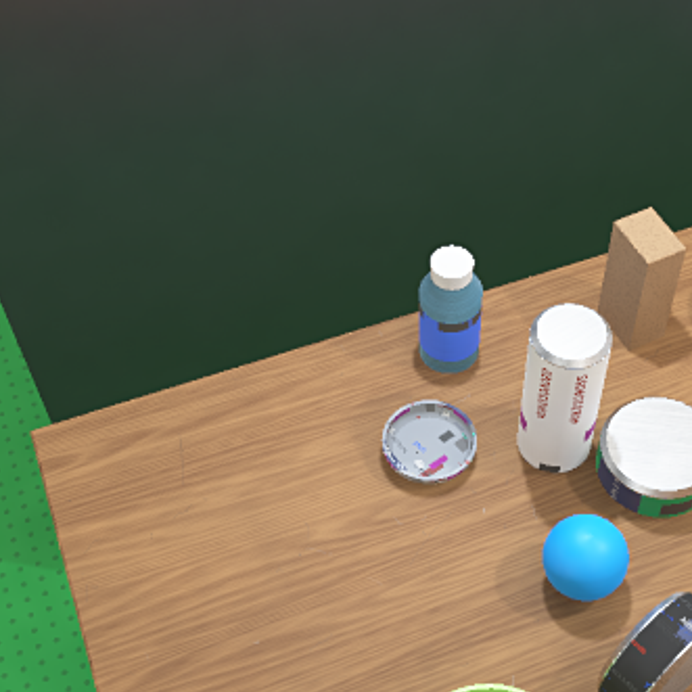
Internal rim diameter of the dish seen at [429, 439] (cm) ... 6.3
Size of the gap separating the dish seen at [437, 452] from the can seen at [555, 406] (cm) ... 3.0
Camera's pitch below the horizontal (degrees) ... 52
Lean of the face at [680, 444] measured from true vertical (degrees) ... 90
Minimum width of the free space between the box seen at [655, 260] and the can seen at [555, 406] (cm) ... 8.0
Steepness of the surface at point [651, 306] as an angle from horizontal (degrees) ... 90
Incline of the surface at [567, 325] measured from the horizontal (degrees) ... 0
